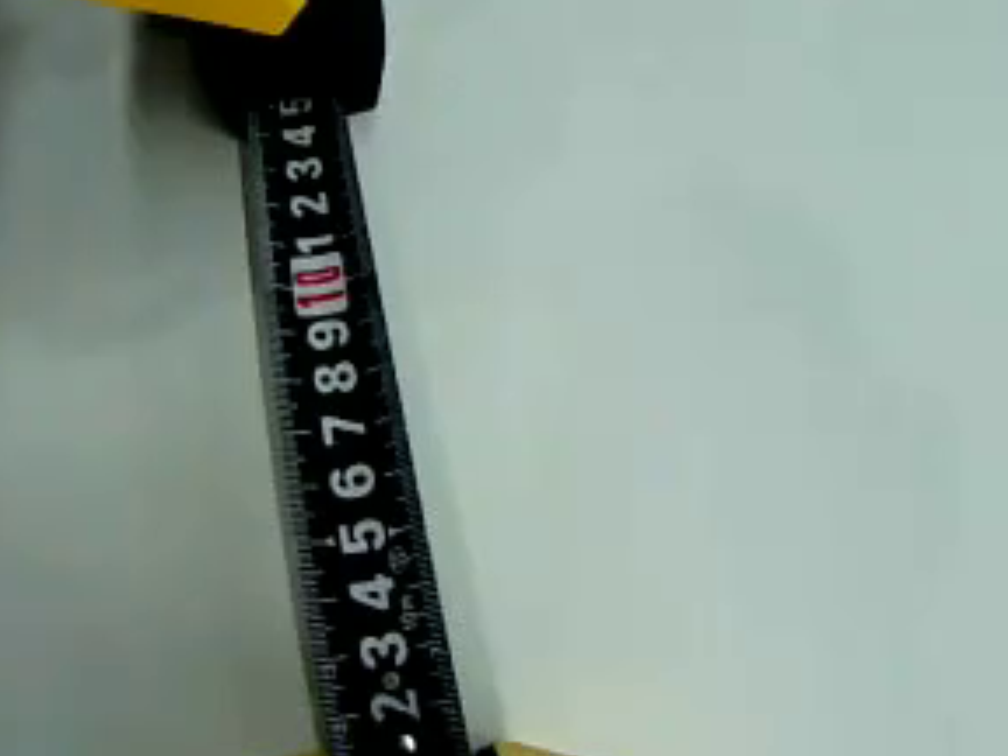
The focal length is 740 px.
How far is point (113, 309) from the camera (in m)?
0.16
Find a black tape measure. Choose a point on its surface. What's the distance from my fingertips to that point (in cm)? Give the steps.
Where the fingertips would meet: at (441, 740), depth ≈ 12.5 cm
Black tape measure: at (365, 596), depth ≈ 11.9 cm
Ahead = object depth − fingertip depth = 11.9 − 12.5 = -0.6 cm
Right of the fingertips ≈ -1.3 cm
Down from the fingertips ≈ -3.0 cm
Distance = √(ahead² + right² + down²) = √((-0.6)² + (-1.3)² + (-3.0)²) = 3.3 cm
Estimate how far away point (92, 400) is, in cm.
15.0
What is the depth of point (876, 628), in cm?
12.8
